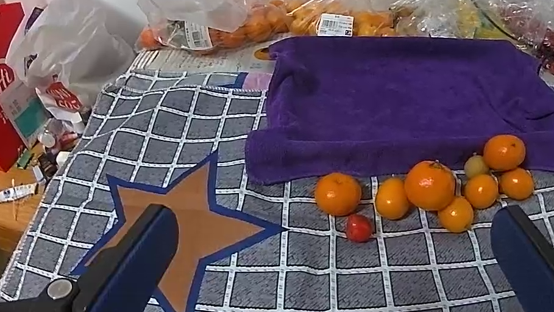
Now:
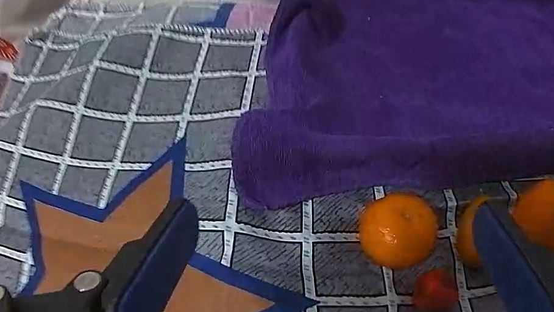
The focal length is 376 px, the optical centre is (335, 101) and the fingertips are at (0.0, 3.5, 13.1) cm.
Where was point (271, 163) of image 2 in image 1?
[266, 158]
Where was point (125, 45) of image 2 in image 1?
[176, 97]
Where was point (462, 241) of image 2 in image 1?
[380, 205]
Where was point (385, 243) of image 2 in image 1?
[327, 198]
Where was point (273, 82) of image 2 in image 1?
[270, 119]
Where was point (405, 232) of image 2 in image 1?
[338, 191]
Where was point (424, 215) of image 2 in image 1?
[350, 183]
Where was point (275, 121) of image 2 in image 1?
[269, 135]
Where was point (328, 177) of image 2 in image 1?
[301, 167]
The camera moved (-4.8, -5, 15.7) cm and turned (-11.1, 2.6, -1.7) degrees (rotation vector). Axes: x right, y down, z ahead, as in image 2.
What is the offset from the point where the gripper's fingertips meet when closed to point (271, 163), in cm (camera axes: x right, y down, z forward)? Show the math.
Match in image 1: (266, 158)
Lens distortion: small
Corrected for the turn = (266, 158) rotated by (11.1, -2.6, 1.7) degrees = (248, 83)
Shift in y = 83 - 163 = -80 px
Pixels from centre = 83 - 101 = -18 px
Depth = (focal length * move down - pixels from centre * move ahead) / shift = (376 * (-5) - (-18) * 15.7) / (-80) = (-1880 - (-282.6)) / (-80) = -1597.4 / (-80) = 20.0 cm
Right of the camera = (x - centre x) * depth / focal length = (271 - 335) * 20.0 / 376 = -3.4 cm
Down from the camera = (y - centre y) * depth / focal length = (163 - 101) * 20.0 / 376 = 3.3 cm
Offset = (right, down, depth) - fingertips = (-3.4, 3.3, 20.0) - (0.0, 3.5, 13.1) = (-3.4, -0.2, 6.9) cm
Between the fingers? no
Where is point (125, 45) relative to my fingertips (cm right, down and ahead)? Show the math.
Match in image 1: (176, 97)
Lens distortion: too large to triangulate
Estimated depth ≈ 26.0 cm
Right of the camera ≈ -16.5 cm
Down from the camera ≈ -4.4 cm
Offset = (right, down, depth) - fingertips = (-16.5, -4.4, 26.0) - (0.0, 3.5, 13.1) = (-16.5, -7.9, 12.9) cm
Between the fingers? no
